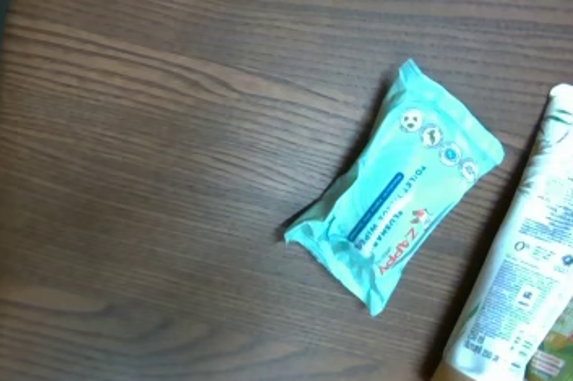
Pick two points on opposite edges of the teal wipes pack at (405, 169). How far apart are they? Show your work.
True span ≈ 12.4 cm
Edge pixels: (327, 268), (460, 102)
Apparent span = √((460 − 327)² + (268 − 102)²) = 213 px
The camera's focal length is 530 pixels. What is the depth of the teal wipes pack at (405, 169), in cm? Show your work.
Distance from the camera = focal length × true span ÷ apparent span = 530 × 12.4 ÷ 213 = 30.9 cm
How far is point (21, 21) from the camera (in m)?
0.322
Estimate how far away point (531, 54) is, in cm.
32.5
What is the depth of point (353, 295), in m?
0.348
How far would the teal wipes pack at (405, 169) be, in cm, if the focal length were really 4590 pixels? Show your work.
Distance from the camera = focal length × true span ÷ apparent span = 4590 × 12.4 ÷ 213 = 267.2 cm
